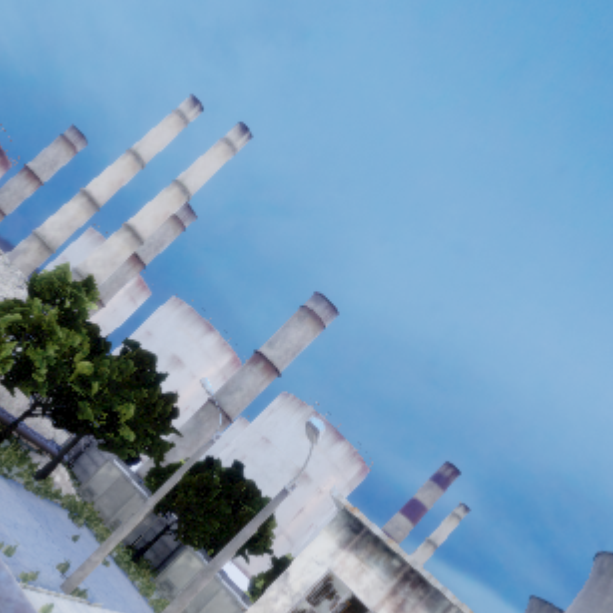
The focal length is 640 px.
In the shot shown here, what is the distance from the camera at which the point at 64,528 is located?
3207 cm

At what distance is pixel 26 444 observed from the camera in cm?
4233

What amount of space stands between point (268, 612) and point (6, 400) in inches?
1019

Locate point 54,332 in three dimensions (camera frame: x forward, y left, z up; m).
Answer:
(28.39, 11.91, -1.24)

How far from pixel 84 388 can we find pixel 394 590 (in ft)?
59.5

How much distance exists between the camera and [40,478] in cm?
3549

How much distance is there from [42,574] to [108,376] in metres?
11.8

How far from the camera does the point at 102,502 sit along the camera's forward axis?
42.9 meters

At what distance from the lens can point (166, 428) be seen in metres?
37.2

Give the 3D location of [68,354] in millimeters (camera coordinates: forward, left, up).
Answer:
(31372, 12422, -2516)

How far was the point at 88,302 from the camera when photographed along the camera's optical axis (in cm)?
2923

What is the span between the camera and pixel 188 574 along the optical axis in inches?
1572

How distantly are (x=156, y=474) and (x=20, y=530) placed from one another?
16.1 m

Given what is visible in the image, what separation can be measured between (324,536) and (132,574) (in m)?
19.2

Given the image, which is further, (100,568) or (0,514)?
(100,568)

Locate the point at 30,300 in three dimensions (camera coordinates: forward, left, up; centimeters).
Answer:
(2865, 1319, 27)

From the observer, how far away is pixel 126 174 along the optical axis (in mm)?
61153

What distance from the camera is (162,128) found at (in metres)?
62.6

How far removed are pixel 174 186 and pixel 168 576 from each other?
34277 millimetres
